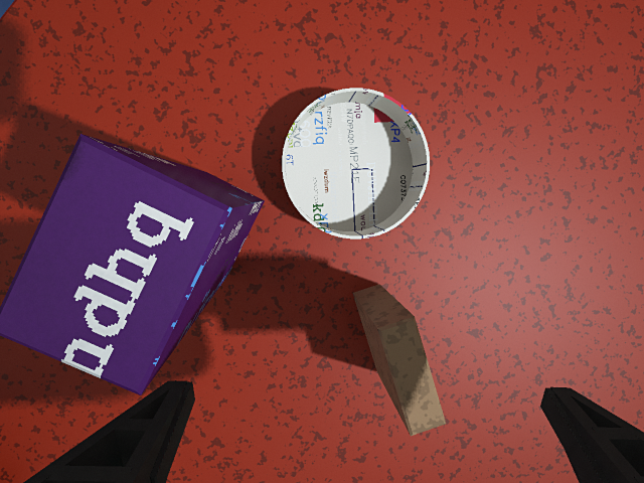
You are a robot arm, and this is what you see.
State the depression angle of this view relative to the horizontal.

83°

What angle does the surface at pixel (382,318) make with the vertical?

0°

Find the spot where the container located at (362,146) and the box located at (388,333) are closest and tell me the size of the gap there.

2.2 cm

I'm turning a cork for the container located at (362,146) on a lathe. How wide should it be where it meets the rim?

5.0 cm

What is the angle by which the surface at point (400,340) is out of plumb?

90°

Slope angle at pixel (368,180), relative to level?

0°

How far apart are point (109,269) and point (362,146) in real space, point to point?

12.3 cm

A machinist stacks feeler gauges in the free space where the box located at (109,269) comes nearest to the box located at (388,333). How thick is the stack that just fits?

4.8 cm

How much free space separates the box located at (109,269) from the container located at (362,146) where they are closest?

0.9 cm

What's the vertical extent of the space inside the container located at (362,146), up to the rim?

1.7 cm

